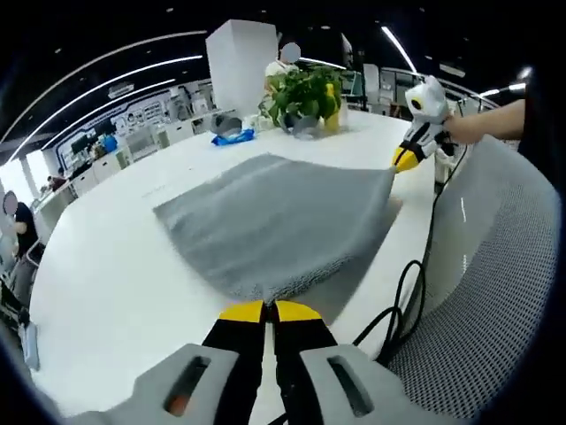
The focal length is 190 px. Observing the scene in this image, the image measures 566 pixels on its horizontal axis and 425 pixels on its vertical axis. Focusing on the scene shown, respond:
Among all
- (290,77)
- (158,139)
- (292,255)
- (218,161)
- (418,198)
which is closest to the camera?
(292,255)

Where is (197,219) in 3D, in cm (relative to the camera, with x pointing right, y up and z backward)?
(-13.6, -0.7, -30.5)

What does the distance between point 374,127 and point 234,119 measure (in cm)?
72.8

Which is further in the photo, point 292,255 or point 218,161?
point 218,161

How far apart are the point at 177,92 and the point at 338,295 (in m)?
6.79

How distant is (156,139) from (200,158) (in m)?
2.30

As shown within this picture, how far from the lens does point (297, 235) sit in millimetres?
248

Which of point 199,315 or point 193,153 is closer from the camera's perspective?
point 199,315

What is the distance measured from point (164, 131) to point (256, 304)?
9.555ft

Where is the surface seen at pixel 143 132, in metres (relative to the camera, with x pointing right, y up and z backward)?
(-1.893, 1.181, -1.983)

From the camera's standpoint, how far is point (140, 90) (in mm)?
3838

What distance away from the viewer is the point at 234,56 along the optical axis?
235.9cm

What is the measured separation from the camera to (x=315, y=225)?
259mm

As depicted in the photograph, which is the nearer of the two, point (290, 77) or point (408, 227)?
point (408, 227)

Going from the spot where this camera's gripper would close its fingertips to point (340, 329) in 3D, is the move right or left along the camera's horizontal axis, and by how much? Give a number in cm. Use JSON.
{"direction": "right", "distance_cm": 6.4}

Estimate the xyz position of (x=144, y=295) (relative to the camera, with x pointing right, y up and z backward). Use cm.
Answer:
(-17.2, -10.5, -18.3)

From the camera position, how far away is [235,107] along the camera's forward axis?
3026 mm

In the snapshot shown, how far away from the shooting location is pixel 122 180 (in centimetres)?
59.1

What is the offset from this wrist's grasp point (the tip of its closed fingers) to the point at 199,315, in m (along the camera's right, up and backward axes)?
(-0.080, -0.057, -0.043)

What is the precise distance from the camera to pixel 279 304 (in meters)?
0.10

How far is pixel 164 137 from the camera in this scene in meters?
2.20

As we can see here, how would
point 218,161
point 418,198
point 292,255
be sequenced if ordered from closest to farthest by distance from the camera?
point 292,255
point 418,198
point 218,161

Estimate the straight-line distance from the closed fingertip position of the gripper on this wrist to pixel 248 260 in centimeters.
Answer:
10.4

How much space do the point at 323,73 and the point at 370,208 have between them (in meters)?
0.67

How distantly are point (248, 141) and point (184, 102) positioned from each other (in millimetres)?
3231

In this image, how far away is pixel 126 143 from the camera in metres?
1.84

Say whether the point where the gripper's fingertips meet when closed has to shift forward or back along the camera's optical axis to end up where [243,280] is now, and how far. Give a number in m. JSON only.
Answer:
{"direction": "forward", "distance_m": 0.075}
